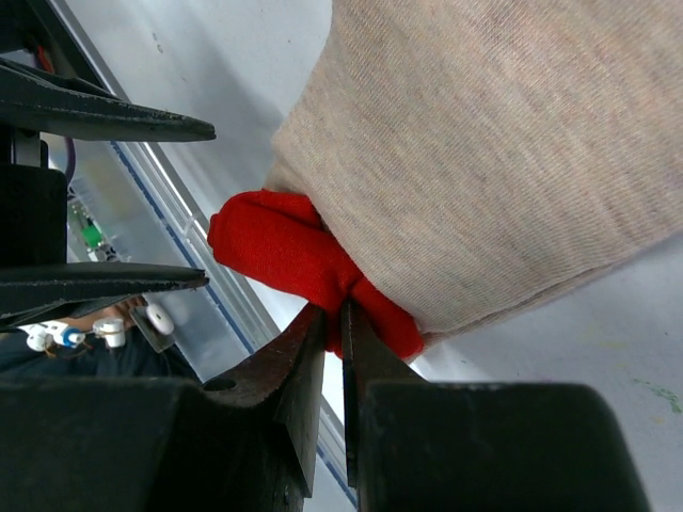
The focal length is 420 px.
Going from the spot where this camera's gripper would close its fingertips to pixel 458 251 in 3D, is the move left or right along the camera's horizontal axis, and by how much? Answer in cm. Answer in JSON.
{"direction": "right", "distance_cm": 3.1}

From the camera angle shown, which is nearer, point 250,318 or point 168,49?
point 168,49

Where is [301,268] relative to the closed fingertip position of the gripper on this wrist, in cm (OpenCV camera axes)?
(-0.9, -1.4, -2.2)

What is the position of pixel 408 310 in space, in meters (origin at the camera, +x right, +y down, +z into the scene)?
(0.017, 0.017, 0.122)

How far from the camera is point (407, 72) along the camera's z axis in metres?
0.093

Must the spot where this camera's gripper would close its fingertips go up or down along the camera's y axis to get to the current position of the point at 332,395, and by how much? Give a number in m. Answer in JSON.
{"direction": "down", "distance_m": 0.071}

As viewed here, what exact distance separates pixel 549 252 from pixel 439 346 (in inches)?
2.72

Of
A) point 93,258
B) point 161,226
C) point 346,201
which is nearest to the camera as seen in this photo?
point 346,201

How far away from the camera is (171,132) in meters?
0.132

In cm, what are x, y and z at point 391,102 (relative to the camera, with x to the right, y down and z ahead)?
(1.0, -3.6, 10.0)

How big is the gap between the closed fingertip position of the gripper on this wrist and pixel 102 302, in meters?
0.087

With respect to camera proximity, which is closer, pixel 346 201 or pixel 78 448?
pixel 78 448

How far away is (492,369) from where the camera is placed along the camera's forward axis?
0.134m

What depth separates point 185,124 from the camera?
5.07 inches

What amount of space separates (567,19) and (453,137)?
0.100ft

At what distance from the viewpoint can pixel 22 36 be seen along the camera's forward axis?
0.295 meters

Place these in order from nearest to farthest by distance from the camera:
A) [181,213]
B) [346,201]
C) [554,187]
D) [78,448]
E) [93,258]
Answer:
[78,448] → [554,187] → [346,201] → [181,213] → [93,258]

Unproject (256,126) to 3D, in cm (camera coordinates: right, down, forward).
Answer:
(-3.6, -4.9, 16.2)

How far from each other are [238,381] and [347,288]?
58 millimetres

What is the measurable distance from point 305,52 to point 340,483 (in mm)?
339

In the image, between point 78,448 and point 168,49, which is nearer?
point 78,448

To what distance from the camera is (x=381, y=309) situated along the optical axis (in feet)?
0.408

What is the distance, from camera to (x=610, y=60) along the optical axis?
67 mm

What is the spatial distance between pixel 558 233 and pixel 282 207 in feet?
0.266

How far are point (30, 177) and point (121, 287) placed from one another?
0.075 metres

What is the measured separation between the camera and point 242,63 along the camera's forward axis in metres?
0.147

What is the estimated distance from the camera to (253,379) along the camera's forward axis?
0.077 metres
